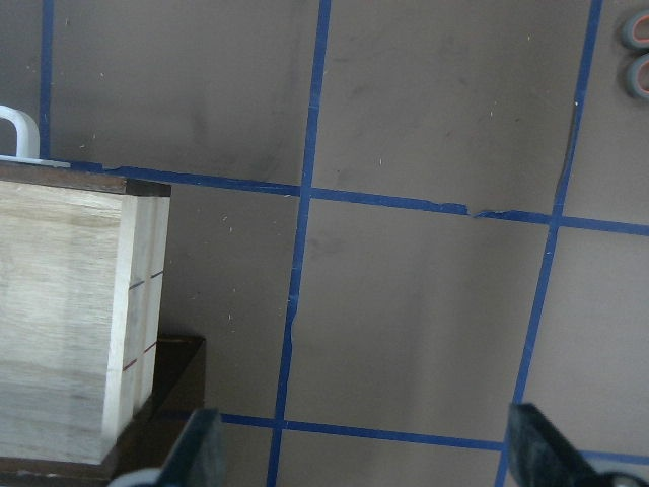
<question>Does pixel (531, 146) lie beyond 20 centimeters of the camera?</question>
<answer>Yes.</answer>
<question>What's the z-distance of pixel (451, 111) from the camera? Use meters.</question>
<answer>0.427 meters.</answer>
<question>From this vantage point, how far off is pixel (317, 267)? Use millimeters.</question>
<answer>453 millimeters.</answer>
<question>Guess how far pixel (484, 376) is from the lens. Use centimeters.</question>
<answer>47.3 centimeters.</answer>
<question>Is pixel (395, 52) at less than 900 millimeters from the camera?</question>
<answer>Yes.</answer>
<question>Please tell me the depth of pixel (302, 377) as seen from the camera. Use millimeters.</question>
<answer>473 millimeters.</answer>
